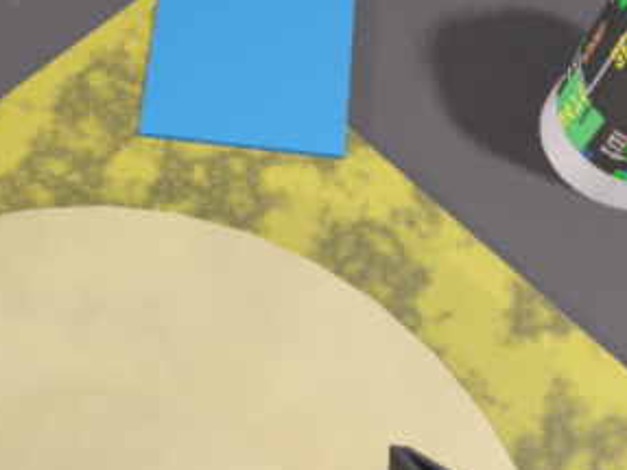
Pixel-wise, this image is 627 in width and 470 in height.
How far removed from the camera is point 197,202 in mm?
332

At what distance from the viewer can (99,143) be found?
33.7 cm

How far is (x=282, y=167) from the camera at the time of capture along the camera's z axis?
1.125 ft

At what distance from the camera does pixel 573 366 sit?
0.325 m

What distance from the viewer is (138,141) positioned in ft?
1.114

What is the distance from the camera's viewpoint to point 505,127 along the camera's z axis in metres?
0.365

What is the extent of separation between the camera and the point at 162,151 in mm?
339

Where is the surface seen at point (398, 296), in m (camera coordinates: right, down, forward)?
(0.026, 0.019, 0.327)

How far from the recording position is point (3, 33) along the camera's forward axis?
35.4cm

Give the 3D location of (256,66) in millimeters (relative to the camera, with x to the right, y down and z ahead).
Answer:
(-20, -58, 357)
